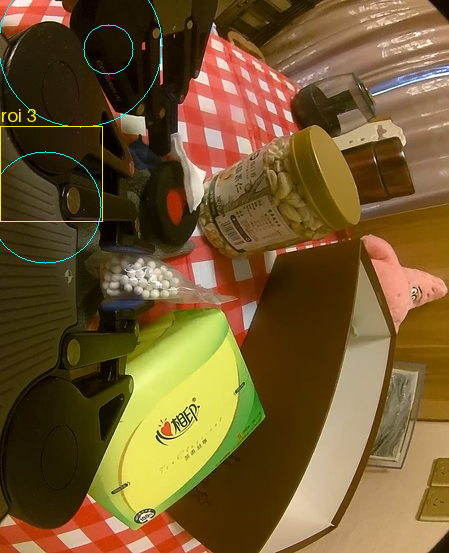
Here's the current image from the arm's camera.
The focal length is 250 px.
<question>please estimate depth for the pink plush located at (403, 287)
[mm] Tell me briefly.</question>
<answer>The pink plush located at (403, 287) sits about 359 mm away.</answer>
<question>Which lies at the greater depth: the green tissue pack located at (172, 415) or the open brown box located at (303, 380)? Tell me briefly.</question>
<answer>I think the open brown box.</answer>
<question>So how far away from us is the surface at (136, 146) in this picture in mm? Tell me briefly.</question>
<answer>Around 213 mm.</answer>
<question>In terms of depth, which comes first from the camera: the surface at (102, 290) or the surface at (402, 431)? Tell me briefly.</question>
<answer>It's the surface at (102, 290).</answer>
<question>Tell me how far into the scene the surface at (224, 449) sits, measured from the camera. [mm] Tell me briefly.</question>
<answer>About 141 mm.</answer>
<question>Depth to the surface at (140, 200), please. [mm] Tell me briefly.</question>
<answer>That's 198 mm.</answer>
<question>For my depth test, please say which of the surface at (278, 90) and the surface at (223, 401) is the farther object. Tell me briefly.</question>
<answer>The surface at (278, 90).</answer>
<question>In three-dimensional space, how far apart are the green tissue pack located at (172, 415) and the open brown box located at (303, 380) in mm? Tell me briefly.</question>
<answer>Roughly 122 mm.</answer>
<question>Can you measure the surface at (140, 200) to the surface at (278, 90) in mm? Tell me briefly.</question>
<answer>approx 429 mm</answer>
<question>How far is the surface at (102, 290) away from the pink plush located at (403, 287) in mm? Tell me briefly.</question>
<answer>They're about 459 mm apart.</answer>
